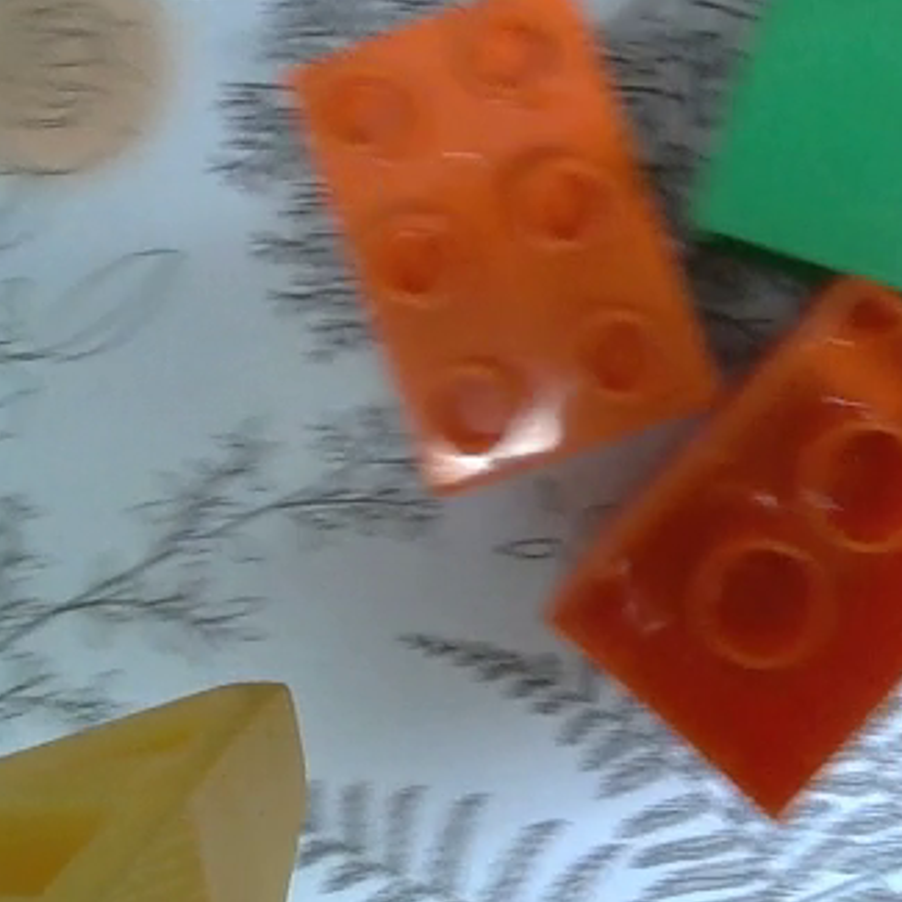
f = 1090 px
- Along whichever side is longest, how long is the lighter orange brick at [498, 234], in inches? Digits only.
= 1.9
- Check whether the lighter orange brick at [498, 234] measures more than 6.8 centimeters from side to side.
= No.
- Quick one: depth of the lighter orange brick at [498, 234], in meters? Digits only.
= 0.111
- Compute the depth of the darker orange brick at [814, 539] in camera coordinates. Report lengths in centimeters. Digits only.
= 11.0
